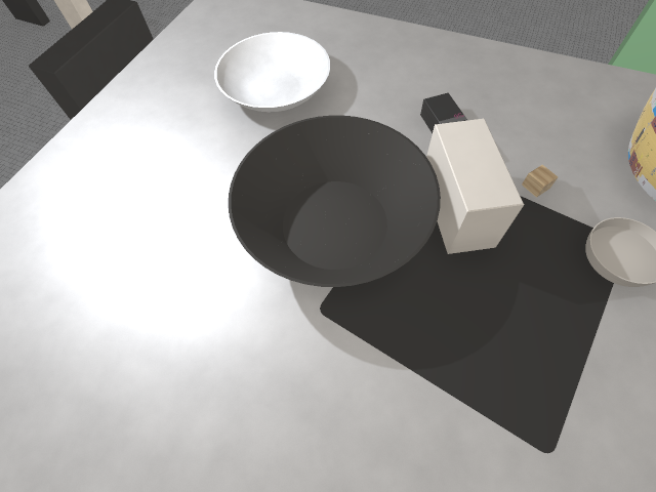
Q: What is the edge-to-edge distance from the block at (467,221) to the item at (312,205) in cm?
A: 1.0 centimeters
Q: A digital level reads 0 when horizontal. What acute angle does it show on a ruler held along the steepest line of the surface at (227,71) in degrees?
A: 52 deg
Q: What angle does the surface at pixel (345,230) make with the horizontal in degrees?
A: 0 deg
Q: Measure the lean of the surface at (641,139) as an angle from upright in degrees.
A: 12 deg
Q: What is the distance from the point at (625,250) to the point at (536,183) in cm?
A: 12.3 centimeters
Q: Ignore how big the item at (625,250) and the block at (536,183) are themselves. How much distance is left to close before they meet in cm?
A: 7.0 centimeters
